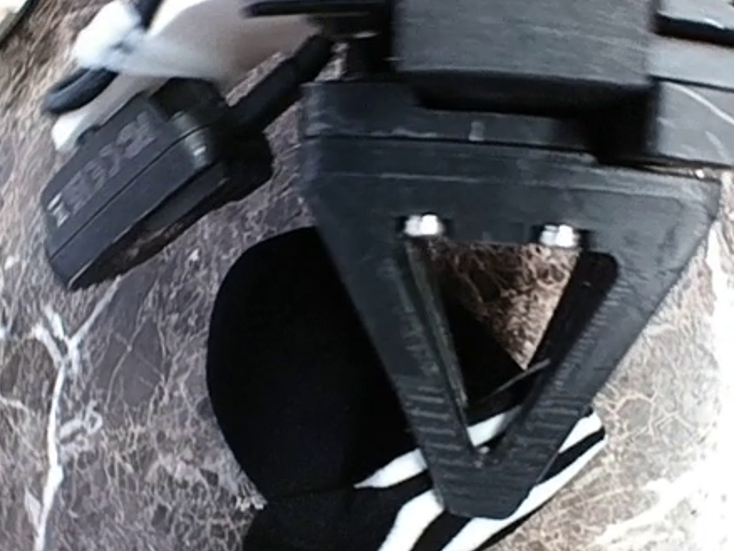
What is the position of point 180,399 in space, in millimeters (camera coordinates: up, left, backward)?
(-38, 60, -173)

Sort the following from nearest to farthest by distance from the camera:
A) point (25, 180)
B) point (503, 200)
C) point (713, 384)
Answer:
1. point (503, 200)
2. point (713, 384)
3. point (25, 180)

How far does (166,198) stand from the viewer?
102mm

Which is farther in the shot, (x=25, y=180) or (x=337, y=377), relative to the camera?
(x=25, y=180)

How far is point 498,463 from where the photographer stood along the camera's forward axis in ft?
0.35

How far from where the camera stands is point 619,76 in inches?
2.06

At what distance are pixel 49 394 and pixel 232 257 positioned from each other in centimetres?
8.6

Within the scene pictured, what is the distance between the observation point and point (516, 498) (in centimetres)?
10.8

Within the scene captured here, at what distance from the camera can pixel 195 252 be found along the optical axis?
0.628 ft

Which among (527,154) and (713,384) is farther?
(713,384)

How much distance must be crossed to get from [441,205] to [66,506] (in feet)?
0.55

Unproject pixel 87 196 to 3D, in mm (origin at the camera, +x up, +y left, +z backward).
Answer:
(16, 56, -106)

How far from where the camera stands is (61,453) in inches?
6.94

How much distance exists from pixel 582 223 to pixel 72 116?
95mm

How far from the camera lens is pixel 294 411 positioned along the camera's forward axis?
16.1 centimetres

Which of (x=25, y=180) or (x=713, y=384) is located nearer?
(x=713, y=384)

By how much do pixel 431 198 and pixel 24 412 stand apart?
18.3 cm

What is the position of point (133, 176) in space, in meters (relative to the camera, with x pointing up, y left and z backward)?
(0.019, 0.044, -0.102)

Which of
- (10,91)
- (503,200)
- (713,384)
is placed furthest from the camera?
(10,91)

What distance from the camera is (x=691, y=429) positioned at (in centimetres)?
13.5

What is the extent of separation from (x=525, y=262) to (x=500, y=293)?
0.01 m

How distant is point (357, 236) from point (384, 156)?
1.4 centimetres

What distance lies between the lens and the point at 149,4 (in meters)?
0.09
